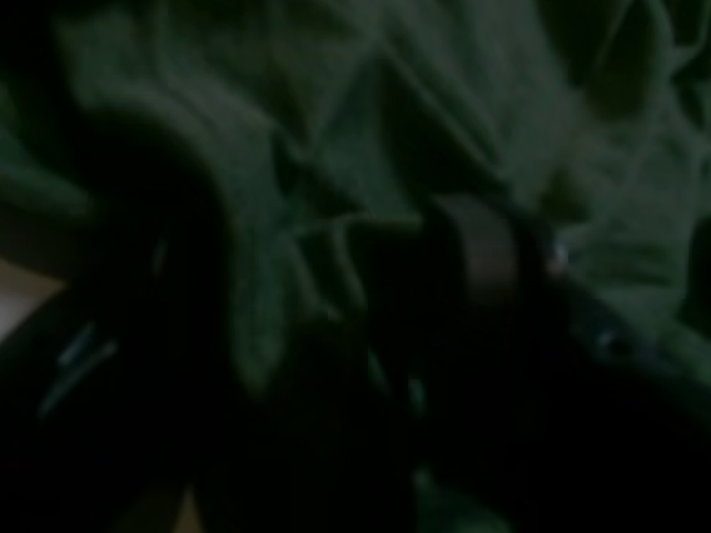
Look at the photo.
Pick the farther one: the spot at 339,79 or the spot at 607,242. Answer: the spot at 607,242
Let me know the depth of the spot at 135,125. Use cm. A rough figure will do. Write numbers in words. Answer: ten centimetres
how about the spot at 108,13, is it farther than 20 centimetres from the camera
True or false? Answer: false
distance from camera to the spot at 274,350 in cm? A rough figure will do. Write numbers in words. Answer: eleven centimetres
